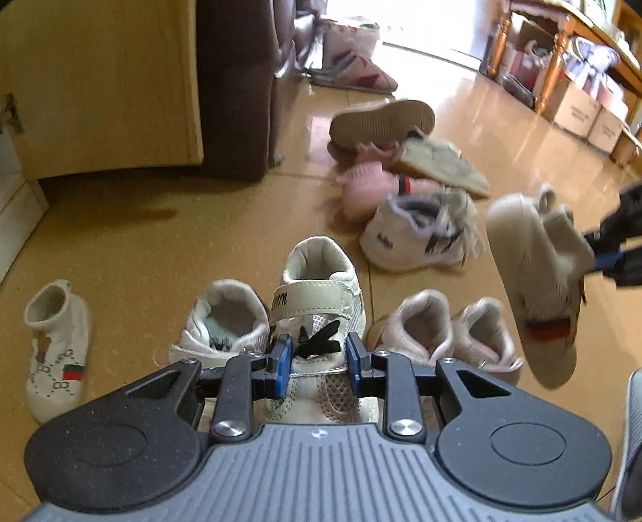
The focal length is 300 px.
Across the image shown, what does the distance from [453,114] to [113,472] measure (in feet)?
3.197

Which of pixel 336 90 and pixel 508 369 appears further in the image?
pixel 336 90

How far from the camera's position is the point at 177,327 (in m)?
0.253

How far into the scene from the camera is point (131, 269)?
0.932ft

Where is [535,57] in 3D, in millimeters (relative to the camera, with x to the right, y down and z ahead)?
(1538, -1497, 1298)

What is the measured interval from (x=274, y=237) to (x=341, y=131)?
20.0cm

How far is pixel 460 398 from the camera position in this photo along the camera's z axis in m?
0.068

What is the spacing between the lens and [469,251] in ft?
1.056

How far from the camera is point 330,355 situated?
0.131 m

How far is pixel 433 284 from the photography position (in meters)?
0.324

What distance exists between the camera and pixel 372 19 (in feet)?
5.078

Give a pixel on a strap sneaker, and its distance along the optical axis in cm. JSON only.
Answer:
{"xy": [321, 297], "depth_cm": 14.3}

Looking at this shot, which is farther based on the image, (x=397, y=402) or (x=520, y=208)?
(x=520, y=208)

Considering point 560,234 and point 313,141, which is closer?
point 560,234

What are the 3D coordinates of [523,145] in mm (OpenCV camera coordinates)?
(639, -383, 724)

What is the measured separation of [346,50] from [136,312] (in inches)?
36.10

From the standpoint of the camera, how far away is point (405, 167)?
0.361m

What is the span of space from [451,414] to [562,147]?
1429mm
